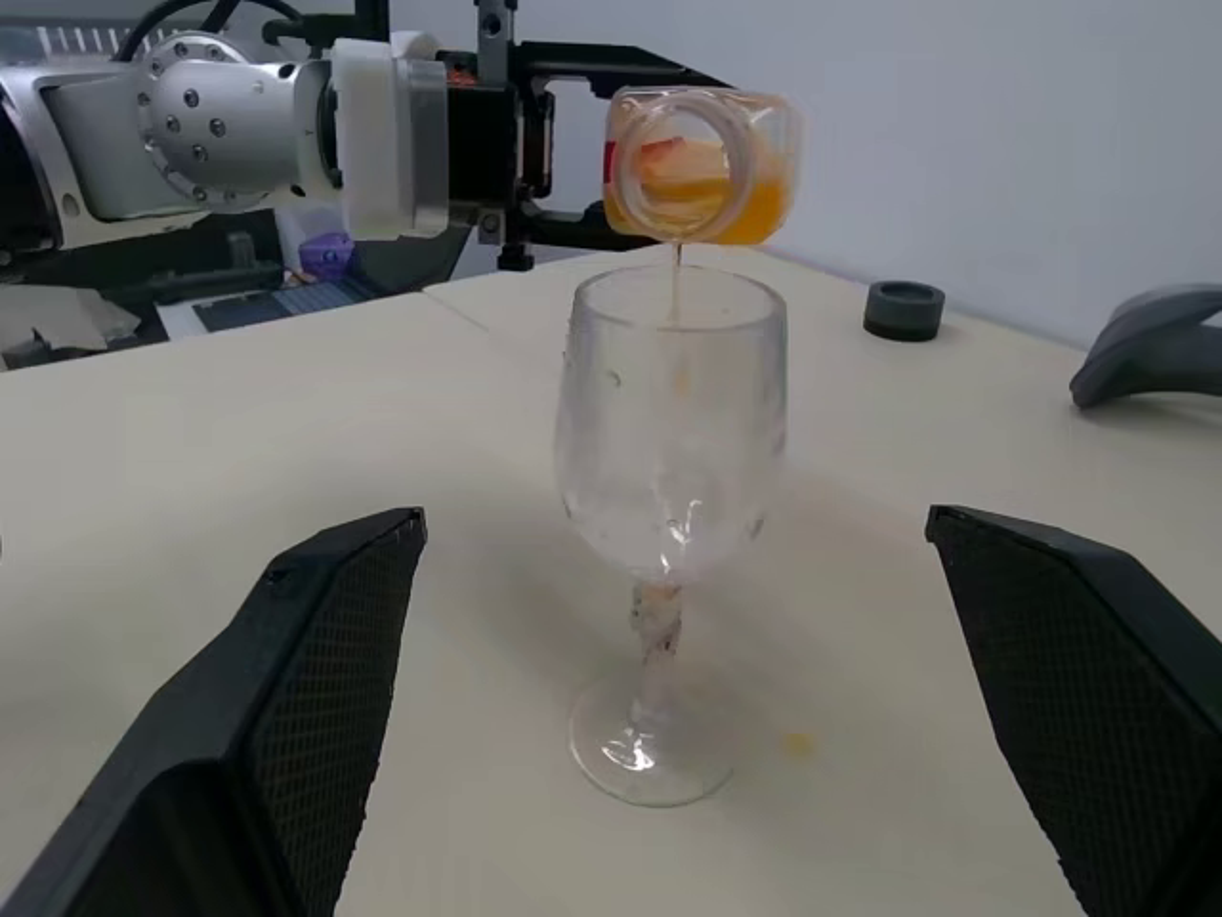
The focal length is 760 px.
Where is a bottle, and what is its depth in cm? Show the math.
Location: (697, 161)
Endpoints: (604, 166), (797, 166)
Apparent size = 797 - 604 = 193 px
Real size ≈ 5.9 cm
Distance = focal length × real size / apparent size = 760 × 5.9 / 193 = 23.2 cm
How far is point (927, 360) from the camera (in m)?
0.609
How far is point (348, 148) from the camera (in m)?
0.231
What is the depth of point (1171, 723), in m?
0.060
